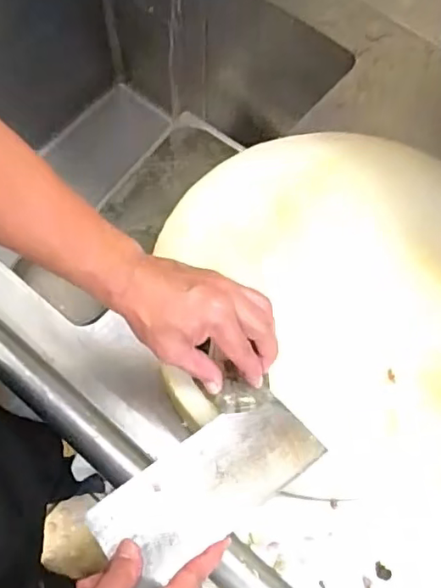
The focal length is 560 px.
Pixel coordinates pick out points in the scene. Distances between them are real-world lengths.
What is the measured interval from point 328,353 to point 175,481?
0.199 m

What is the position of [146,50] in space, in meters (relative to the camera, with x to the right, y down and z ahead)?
(-0.134, -0.420, 1.052)

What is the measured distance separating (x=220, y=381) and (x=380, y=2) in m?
0.567

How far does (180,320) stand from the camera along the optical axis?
43.2 cm

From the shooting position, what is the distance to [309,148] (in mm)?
593

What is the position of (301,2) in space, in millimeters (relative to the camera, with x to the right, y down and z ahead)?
(105, -381, 820)

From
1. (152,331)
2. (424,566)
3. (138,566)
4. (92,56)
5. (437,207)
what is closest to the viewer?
(138,566)

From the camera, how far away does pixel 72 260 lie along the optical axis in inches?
15.86

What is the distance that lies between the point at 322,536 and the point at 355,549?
0.033 meters

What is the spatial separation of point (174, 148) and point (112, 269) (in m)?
0.619

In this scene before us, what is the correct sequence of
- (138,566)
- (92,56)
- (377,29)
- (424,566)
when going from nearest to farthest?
1. (138,566)
2. (424,566)
3. (377,29)
4. (92,56)

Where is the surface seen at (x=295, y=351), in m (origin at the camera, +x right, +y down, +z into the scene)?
(0.072, 0.058, 0.547)

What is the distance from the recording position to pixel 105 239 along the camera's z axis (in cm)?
42.0

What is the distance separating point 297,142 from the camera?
60.3cm

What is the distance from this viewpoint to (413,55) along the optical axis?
2.506 ft

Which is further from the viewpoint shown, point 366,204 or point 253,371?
point 366,204

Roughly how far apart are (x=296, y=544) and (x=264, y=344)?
0.210m

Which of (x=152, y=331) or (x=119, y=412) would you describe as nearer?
(x=152, y=331)

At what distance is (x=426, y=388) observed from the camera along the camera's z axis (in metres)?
0.510

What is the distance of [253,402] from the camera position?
480 millimetres

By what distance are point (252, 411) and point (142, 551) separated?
149mm

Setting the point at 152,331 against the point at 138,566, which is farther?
the point at 152,331

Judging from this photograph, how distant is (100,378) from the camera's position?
622 millimetres
